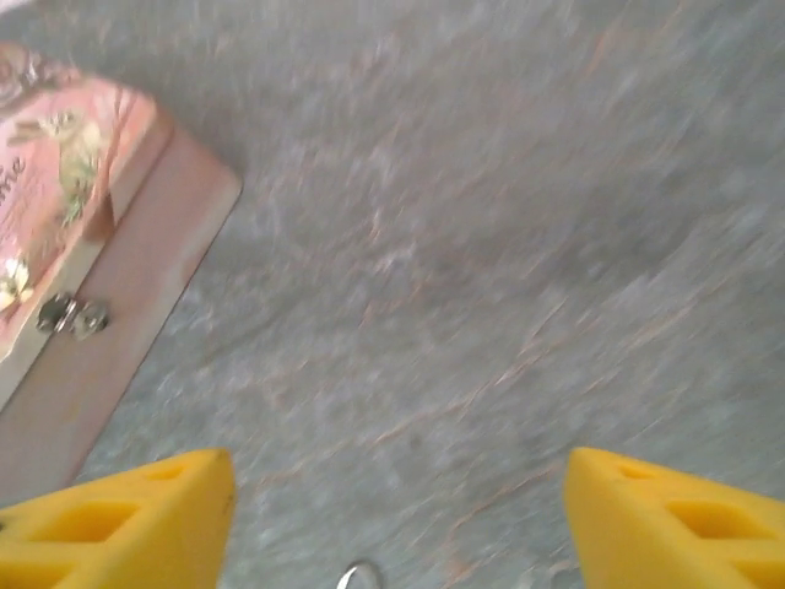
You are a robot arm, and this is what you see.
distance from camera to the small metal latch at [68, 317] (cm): 25.1
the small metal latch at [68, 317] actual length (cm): 3.6
